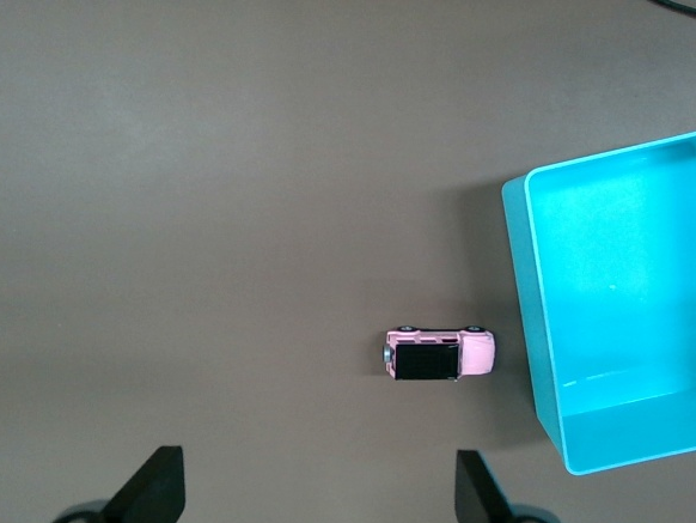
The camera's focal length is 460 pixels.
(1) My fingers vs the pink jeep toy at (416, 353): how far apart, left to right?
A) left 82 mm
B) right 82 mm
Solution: B
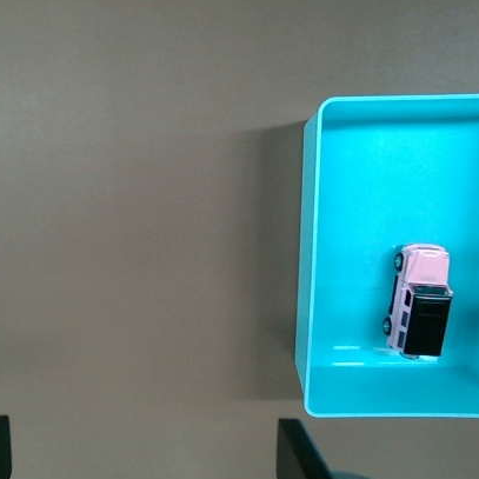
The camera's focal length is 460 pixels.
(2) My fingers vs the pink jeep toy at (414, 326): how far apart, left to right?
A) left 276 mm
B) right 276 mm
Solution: B
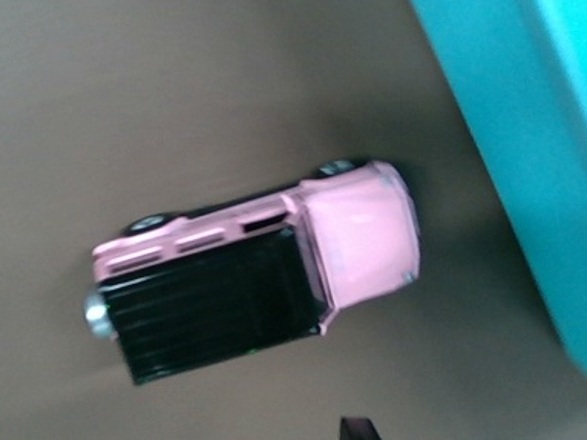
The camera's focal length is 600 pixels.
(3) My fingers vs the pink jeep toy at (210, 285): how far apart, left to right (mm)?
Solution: Right 12 mm.
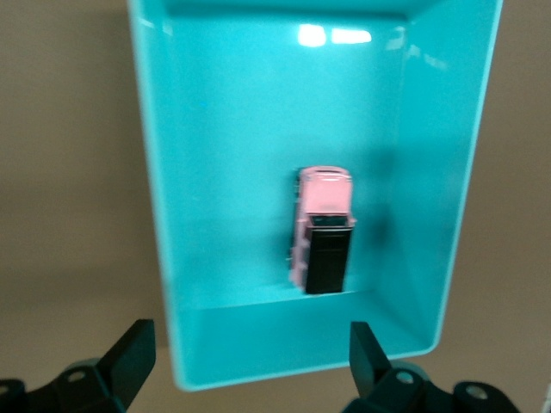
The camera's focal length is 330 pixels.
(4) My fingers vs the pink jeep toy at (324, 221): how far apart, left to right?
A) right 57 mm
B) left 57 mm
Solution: A
